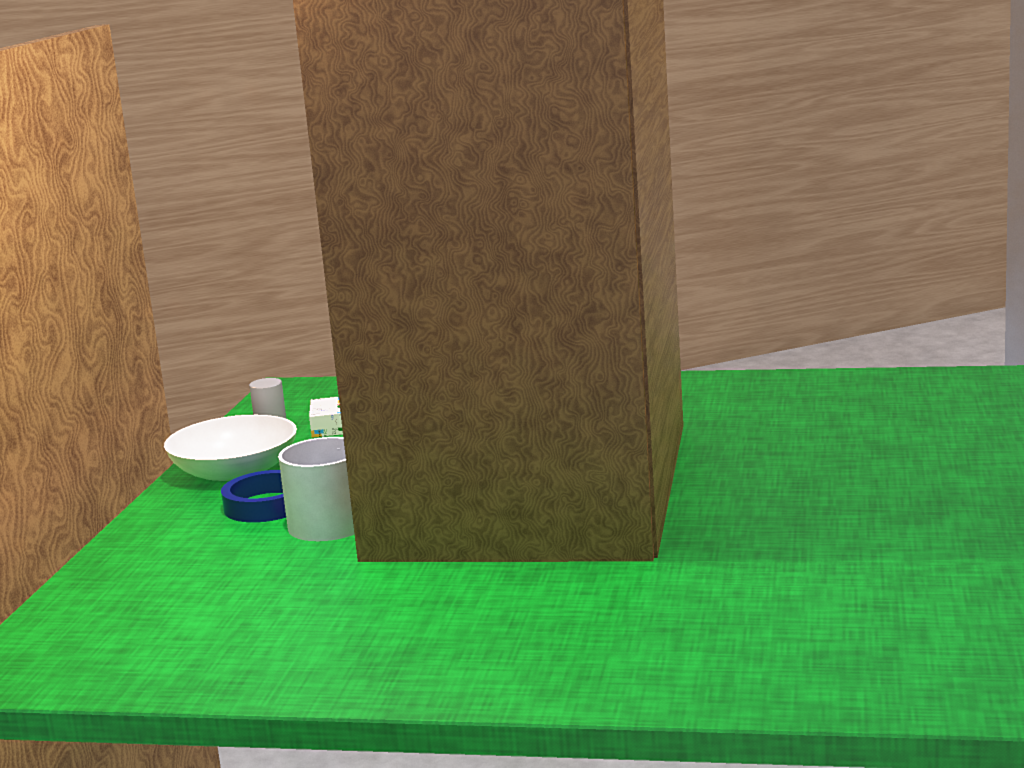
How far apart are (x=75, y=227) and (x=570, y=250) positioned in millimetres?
835

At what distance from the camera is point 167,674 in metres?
1.41

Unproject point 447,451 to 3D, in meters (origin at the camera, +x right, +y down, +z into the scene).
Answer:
(-0.063, 0.066, 1.562)

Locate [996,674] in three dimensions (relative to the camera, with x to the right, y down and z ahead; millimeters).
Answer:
(392, 235, 1301)

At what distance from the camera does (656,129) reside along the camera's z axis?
1.66m

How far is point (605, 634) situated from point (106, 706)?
17.08 inches

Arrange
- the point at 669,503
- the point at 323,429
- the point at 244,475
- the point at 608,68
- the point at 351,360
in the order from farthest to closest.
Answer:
the point at 323,429 > the point at 244,475 > the point at 669,503 > the point at 351,360 > the point at 608,68

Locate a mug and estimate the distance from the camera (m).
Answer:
(316, 489), 1.658 m

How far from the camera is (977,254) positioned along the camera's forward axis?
5.33 m

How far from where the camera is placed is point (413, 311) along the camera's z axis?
1.52 metres

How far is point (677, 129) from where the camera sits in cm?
481.3

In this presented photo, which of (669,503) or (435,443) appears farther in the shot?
(669,503)

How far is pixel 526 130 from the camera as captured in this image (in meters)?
1.45

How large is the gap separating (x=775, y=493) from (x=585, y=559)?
0.823 feet

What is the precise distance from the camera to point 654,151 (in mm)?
1633

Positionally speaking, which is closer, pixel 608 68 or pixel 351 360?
pixel 608 68

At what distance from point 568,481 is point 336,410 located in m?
0.53

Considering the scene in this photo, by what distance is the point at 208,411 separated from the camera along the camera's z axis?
14.815 ft
